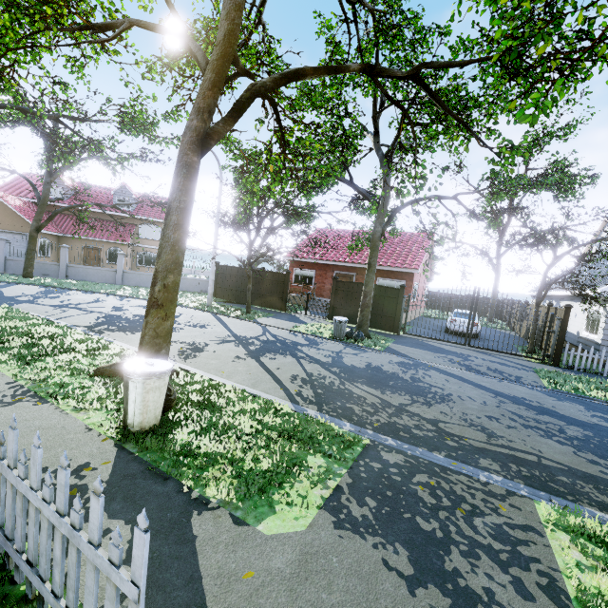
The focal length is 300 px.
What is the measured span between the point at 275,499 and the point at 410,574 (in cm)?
148

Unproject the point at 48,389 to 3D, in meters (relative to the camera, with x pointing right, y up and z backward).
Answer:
(-4.48, -1.51, -5.34)

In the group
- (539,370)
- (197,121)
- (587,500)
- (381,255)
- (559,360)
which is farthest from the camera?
(381,255)

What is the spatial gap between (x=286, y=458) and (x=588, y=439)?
21.6ft

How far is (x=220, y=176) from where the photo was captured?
16.9 metres

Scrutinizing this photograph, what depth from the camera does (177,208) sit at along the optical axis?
19.4ft

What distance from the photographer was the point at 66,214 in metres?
30.6

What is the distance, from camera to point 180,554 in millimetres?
2650

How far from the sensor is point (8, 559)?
7.70 ft

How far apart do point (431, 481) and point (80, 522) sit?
13.6 feet

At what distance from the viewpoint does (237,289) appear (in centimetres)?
2092

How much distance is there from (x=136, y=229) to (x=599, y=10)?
36342 mm

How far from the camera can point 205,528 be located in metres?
2.94

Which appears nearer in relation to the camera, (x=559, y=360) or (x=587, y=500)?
(x=587, y=500)

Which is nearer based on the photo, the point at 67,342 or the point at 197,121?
the point at 197,121

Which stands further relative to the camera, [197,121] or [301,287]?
[301,287]

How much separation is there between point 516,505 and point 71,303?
56.1ft

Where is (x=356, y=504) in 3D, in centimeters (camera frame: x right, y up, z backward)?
(61, -234, -354)

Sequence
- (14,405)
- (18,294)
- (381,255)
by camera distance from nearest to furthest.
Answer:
(14,405)
(18,294)
(381,255)

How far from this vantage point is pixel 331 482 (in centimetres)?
391

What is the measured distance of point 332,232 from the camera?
2791 centimetres

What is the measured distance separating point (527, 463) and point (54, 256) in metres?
36.7

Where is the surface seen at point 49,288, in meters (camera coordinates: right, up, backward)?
(-15.05, 0.93, -18.00)
